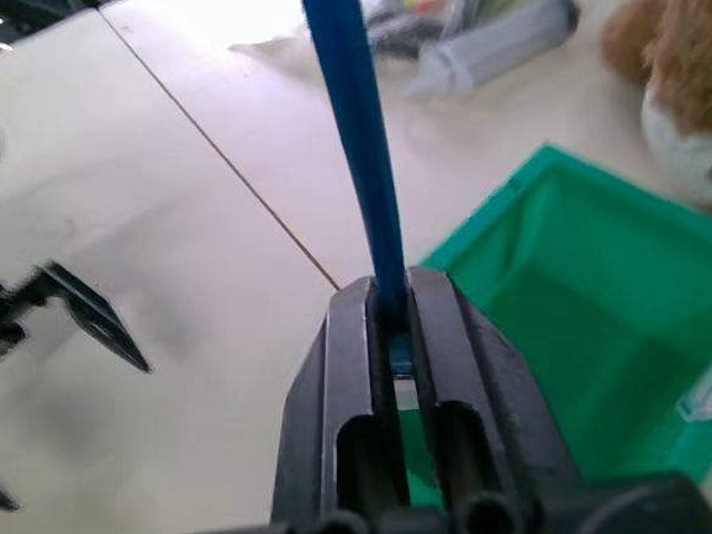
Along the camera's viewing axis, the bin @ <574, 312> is 247 millimetres out.
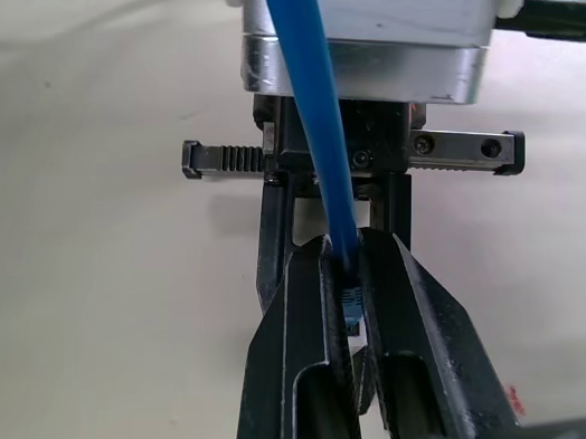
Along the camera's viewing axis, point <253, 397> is 62 millimetres out.
